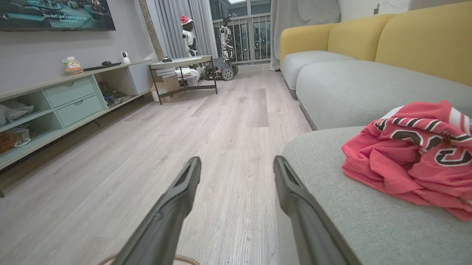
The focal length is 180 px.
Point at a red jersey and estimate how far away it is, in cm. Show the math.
Location: (408, 155)
Endpoints: (407, 105), (407, 200)
Size in pixels = 200 − 105 = 95 px
Actual size ≈ 14.2 cm
Distance = focal length × actual size / size in pixels = 180 × 14.2 / 95 = 26.9 cm
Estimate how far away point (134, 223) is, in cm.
73.3
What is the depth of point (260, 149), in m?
1.110
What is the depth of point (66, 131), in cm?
134.3
